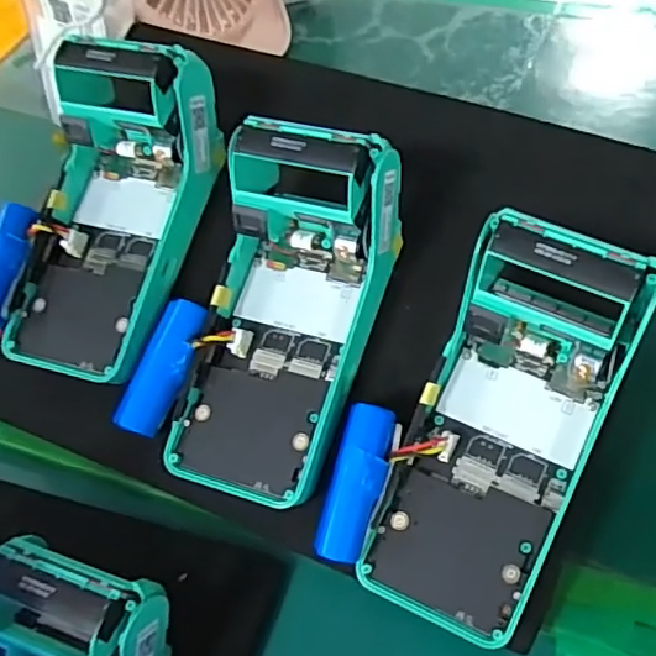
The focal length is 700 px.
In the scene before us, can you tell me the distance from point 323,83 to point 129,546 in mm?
269

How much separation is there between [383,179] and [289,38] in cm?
32.2

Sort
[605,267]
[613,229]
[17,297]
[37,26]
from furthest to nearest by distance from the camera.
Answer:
[37,26], [17,297], [613,229], [605,267]

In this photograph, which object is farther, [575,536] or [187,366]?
[187,366]

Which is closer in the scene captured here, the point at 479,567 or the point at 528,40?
the point at 479,567

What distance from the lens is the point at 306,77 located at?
404 millimetres

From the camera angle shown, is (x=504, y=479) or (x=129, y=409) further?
(x=129, y=409)

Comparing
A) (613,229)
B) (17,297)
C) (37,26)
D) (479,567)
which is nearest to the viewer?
(479,567)

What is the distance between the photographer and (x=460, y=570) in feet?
0.95

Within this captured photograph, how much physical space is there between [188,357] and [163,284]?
5.6 centimetres

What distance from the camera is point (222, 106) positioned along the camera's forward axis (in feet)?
1.32

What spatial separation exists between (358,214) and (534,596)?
0.18m

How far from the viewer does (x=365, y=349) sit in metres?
0.34

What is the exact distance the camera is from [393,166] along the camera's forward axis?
0.32m

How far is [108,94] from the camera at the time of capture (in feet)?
1.32

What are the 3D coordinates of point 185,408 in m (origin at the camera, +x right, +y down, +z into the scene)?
(-0.066, 0.039, 0.342)

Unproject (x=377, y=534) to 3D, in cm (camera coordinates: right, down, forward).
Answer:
(2.2, 9.0, 30.1)

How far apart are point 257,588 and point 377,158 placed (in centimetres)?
21.7

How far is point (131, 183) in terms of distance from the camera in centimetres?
40.7

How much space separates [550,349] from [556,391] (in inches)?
0.93

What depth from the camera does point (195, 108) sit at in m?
0.37

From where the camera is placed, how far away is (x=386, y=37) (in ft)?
1.91

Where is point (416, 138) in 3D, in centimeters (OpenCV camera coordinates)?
(5.0, -10.3, 37.9)
